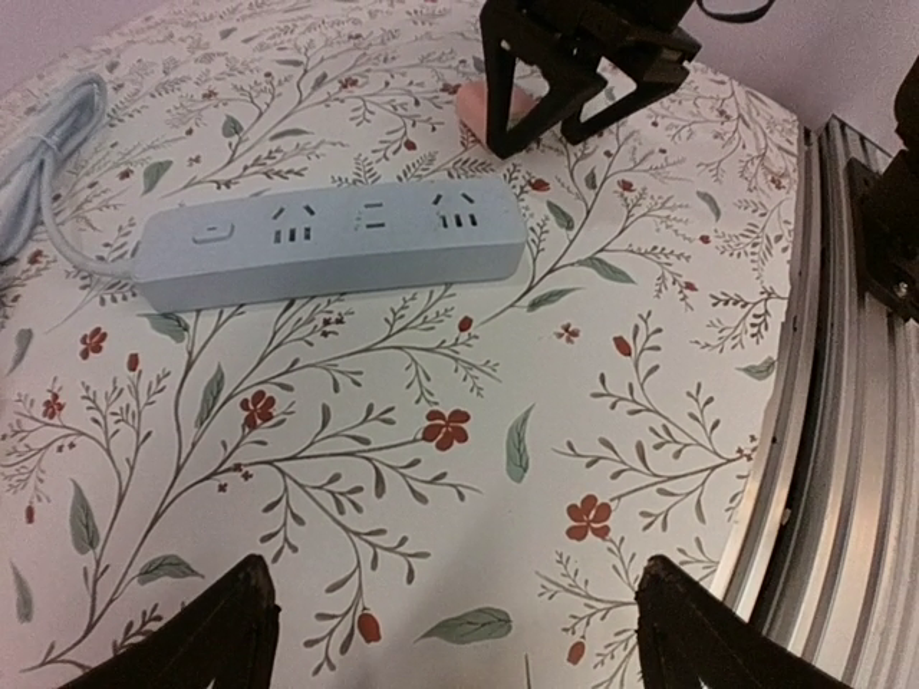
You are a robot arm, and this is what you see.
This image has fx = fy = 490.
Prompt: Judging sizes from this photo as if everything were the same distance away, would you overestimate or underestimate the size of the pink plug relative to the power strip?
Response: underestimate

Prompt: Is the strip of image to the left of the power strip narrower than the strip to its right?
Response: yes

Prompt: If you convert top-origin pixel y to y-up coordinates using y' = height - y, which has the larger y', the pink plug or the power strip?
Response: the pink plug

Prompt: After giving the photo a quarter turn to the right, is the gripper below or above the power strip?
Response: below

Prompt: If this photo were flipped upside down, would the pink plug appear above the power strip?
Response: no

